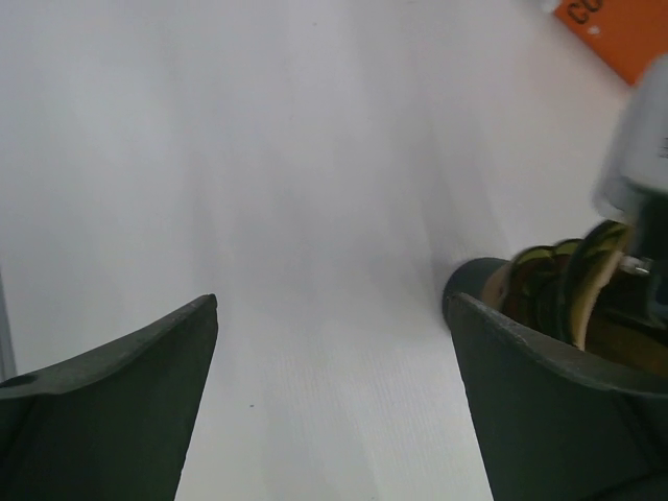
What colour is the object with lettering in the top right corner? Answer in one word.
Orange
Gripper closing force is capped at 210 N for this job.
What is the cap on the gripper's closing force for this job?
The gripper's closing force is capped at 210 N.
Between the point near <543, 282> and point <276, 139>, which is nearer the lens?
The point near <543, 282>
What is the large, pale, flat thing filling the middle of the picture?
A tabletop or similar flat surface
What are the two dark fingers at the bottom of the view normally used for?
They are used for gripping and picking up objects.
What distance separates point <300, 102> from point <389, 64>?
10.1 cm
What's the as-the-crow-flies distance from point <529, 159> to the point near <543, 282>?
21.9 cm
